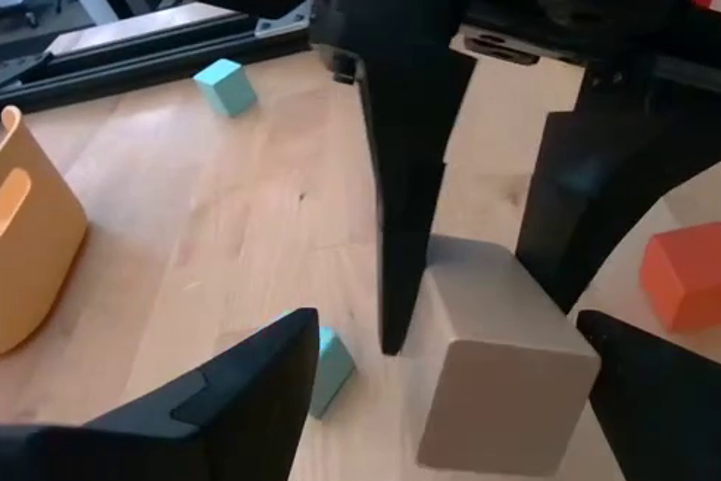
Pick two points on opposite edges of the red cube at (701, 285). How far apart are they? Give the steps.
Physical size ≈ 4.1 cm
Opposite edges: (689, 227), (710, 326)
Apparent size = sqrt((710 - 689)^2 + (326 - 227)^2) = 101 px
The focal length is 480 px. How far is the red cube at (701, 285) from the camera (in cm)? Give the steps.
Distance = focal length * physical size / apparent size = 480 * 4.1 / 101 = 19.5 cm
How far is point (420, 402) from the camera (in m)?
0.093
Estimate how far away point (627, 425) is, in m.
0.087
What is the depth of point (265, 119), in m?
0.366
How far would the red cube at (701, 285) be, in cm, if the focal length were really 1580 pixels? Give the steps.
Distance = focal length * physical size / apparent size = 1580 * 4.1 / 101 = 64.1 cm
